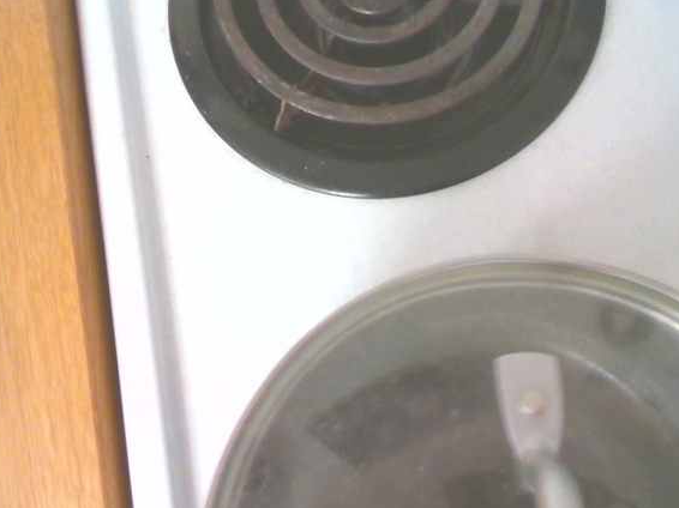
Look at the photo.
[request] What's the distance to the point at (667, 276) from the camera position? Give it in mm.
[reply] Approximately 278 mm.
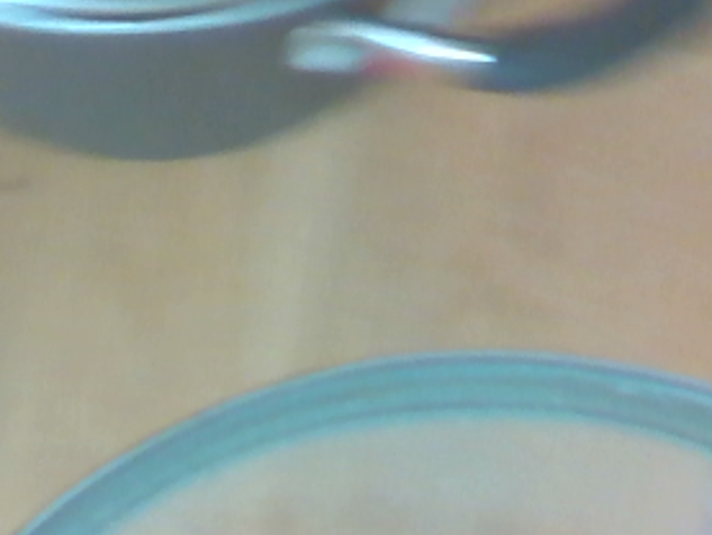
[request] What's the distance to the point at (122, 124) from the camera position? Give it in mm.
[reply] Approximately 355 mm.
